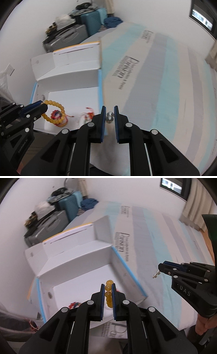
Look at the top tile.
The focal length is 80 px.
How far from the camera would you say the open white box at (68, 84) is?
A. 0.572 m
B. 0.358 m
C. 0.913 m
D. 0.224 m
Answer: B. 0.358 m
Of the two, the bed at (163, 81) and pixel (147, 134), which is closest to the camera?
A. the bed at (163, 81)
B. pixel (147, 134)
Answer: B. pixel (147, 134)
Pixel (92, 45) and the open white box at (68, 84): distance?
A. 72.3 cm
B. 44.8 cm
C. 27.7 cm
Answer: C. 27.7 cm
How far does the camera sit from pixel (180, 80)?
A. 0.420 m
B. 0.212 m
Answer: A. 0.420 m
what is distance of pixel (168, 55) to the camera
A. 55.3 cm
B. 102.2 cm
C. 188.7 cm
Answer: A. 55.3 cm
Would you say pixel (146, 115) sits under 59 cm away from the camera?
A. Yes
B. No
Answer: A. Yes
